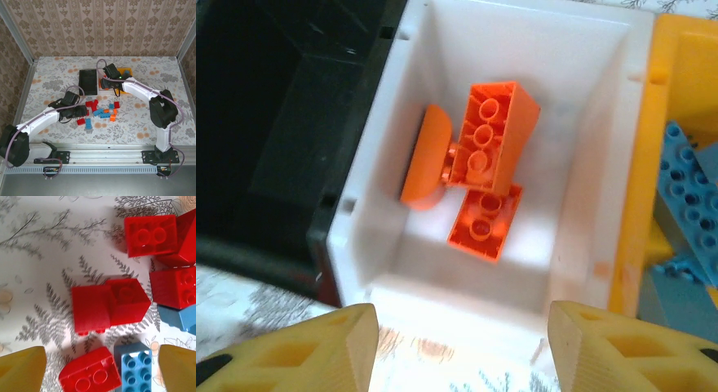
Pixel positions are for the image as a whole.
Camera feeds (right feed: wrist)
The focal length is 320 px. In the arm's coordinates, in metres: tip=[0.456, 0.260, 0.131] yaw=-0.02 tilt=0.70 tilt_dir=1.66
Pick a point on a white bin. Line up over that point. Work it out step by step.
White bin: at (587, 114)
Spot straight below the gripper: (475, 299)
Error right in the picture ≈ 0.072 m
Error up in the picture ≈ 0.106 m
Picture right, in the arm's axes = (cos(yaw), sin(yaw)) = (cos(-0.02), sin(-0.02)) = (1.000, -0.020)
Picture up, in the arm's axes = (-sin(yaw), cos(yaw)) = (0.020, 1.000)
Move = error right × picture right + error up × picture up = 0.072 × (1.000, -0.020) + 0.106 × (0.020, 1.000) = (0.074, 0.105) m
Target = tip + move = (0.456, 0.260) + (0.074, 0.105) = (0.530, 0.365) m
Length of the move = √(0.074² + 0.105²) = 0.128 m
Lined up before moving (within 0.02 m)? 0.128 ≥ 0.02, so no
